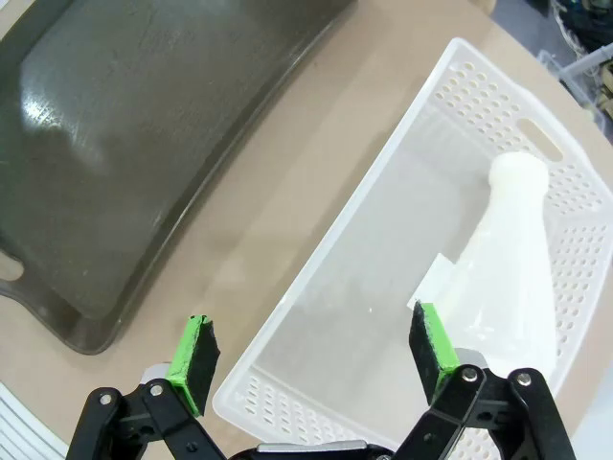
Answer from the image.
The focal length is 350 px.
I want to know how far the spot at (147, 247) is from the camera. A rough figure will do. About 23 centimetres.
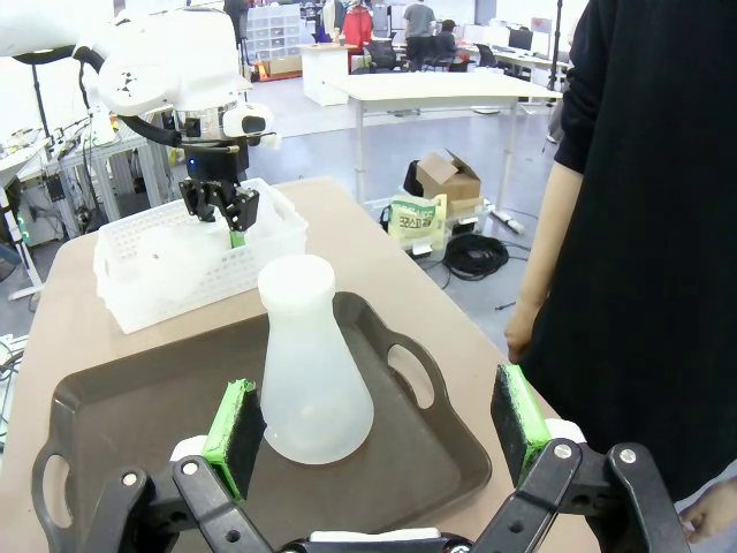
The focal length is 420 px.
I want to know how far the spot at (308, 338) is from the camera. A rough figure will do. About 27 centimetres.
